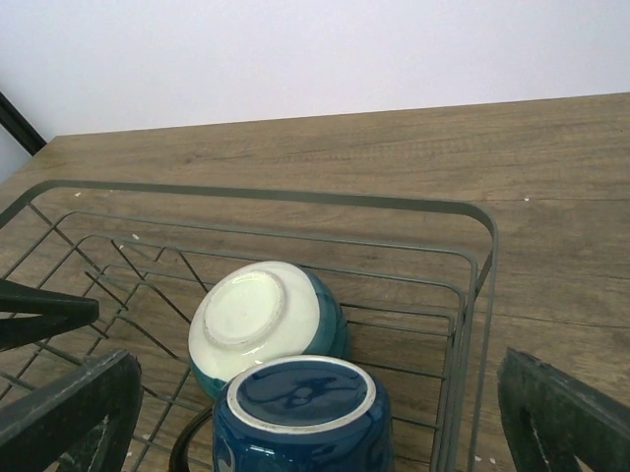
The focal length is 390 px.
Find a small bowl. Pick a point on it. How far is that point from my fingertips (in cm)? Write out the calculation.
Where the fingertips would meet: at (319, 374), depth ≈ 9.5 cm
Small bowl: at (270, 310), depth ≈ 23.7 cm
Forward = object depth − fingertip depth = 23.7 − 9.5 = 14.2 cm
Right of the fingertips ≈ -2.8 cm
Down from the fingertips ≈ 1.1 cm
Straight-line distance = √(forward² + right² + down²) = √(14.2² + (-2.8)² + 1.1²) = 14.5 cm
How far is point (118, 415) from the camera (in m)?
0.086
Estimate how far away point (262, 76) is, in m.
0.521
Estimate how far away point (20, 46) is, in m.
0.596
